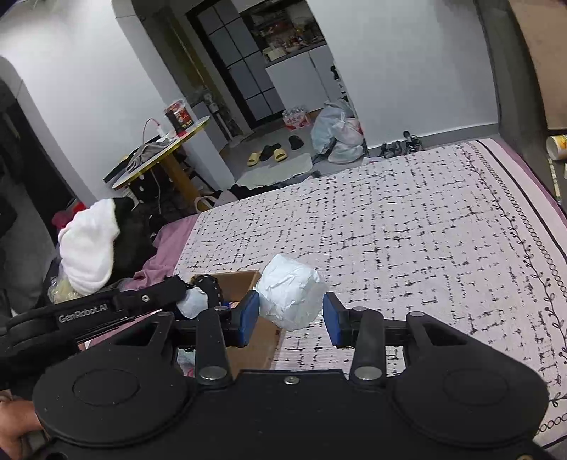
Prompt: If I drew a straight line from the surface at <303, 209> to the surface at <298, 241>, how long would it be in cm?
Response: Roughly 11.4 centimetres.

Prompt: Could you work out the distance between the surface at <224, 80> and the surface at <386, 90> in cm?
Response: Estimated: 244.4 centimetres.

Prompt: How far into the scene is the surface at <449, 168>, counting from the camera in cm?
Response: Depth: 49.9 centimetres.

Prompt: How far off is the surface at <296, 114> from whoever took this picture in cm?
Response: It's 249.7 centimetres away.

